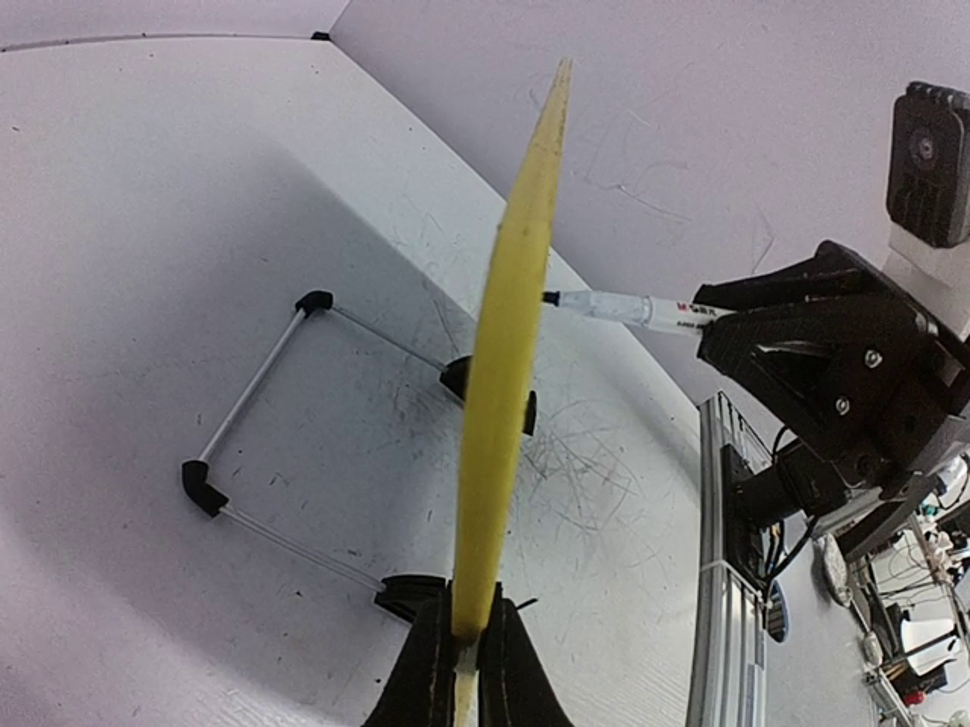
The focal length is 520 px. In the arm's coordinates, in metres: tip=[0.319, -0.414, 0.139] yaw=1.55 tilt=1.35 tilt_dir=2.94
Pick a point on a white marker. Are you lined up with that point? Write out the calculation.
White marker: at (669, 317)
Where the gripper would land, going straight down: (263, 684)
Offset right in the image ≈ 0.042 m
Offset up in the image ≈ 0.086 m
Image right, in the arm's axes = (cos(yaw), sin(yaw)) = (cos(1.55), sin(1.55)) = (0.021, 1.000)
Image up, in the arm's axes = (-sin(yaw), cos(yaw)) = (-1.000, 0.021)
Move = offset right × image right + offset up × image up = 0.042 × (0.021, 1.000) + 0.086 × (-1.000, 0.021) = (-0.085, 0.044) m
New position = tip + move = (0.319, -0.414) + (-0.085, 0.044) = (0.234, -0.370) m
Distance to move = √((-0.085)² + 0.044²) = 0.096 m
Lined up (within 0.02 m)? 0.096 ≥ 0.02, so no
